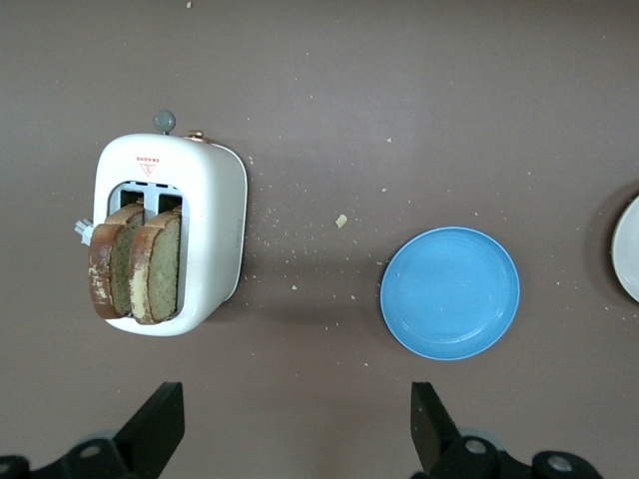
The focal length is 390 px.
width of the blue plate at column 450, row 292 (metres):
0.199
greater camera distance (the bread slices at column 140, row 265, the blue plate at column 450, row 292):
blue plate
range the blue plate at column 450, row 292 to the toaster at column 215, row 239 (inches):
13.6
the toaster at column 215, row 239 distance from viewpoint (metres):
0.430
